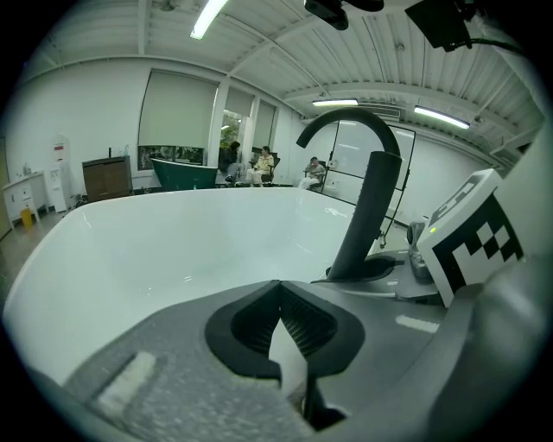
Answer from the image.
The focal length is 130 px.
Query: Which one's further back, pixel x=215, y=150 or pixel x=171, y=168? Tell me briefly.
Result: Comparing how far pixel x=215, y=150 and pixel x=171, y=168 are from the camera, the farther is pixel x=215, y=150.
Query: distance from camera to pixel x=268, y=144? Tell me briefly.
Result: The depth of pixel x=268, y=144 is 358 cm.
Query: In the actual world, pixel x=252, y=249 is how far from pixel x=215, y=150? Tell me briefly.
Result: Taking depth into account, pixel x=252, y=249 and pixel x=215, y=150 are 281 cm apart.
Query: How far does pixel x=252, y=249 lie from the point of view of this shot? Tell me briefly.
Result: The estimated depth of pixel x=252, y=249 from the camera is 88 cm.
Query: Is pixel x=223, y=104 or pixel x=171, y=169 the nearer one? Tell me briefly.
Result: Measured from the camera, the closer of pixel x=223, y=104 and pixel x=171, y=169 is pixel x=171, y=169.
